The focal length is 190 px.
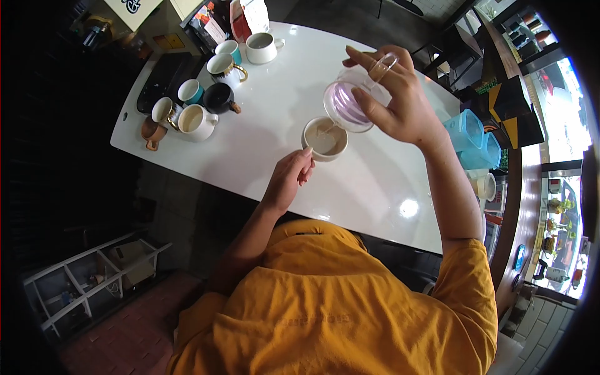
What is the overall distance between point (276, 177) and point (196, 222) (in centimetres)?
141.7

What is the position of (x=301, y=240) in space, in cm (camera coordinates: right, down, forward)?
(-0.3, 9.0, 35.9)

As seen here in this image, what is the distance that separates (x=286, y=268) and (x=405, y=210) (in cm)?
37.6

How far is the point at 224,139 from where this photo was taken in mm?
465

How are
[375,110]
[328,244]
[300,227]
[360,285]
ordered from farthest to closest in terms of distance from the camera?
[300,227], [328,244], [360,285], [375,110]

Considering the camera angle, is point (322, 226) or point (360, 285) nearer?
point (360, 285)

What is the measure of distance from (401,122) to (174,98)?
0.559m

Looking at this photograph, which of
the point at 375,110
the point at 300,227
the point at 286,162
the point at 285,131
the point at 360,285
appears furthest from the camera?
the point at 285,131

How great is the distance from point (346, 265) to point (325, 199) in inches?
8.33

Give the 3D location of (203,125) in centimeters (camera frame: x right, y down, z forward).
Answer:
(-24.1, -16.4, 40.1)

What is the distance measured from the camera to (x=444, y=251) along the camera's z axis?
10.98 inches

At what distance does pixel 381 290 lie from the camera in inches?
8.56

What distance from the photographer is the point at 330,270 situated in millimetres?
293

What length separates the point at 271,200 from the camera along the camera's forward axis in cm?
29.9

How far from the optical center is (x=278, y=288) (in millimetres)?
229

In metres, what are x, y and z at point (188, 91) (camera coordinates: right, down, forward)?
(-0.315, -0.280, 0.405)

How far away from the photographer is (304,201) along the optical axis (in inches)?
19.02

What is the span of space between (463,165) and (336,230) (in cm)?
51.7

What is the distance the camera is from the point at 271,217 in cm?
31.3

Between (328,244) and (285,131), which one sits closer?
(328,244)

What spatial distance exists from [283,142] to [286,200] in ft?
0.747

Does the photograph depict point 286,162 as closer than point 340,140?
Yes

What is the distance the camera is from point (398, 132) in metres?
0.192
